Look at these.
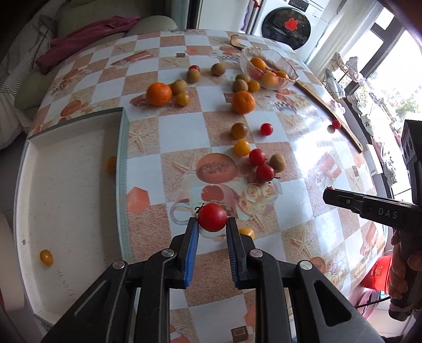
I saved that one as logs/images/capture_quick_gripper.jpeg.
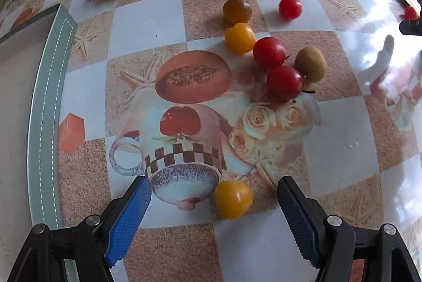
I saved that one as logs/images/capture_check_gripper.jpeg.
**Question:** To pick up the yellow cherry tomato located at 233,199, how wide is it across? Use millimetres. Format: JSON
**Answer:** {"value_mm": 21}

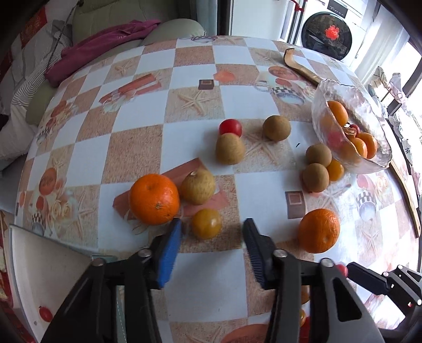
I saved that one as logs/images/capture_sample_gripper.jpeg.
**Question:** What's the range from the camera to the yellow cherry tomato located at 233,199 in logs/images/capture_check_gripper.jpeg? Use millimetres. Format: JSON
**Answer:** {"value_mm": 104}

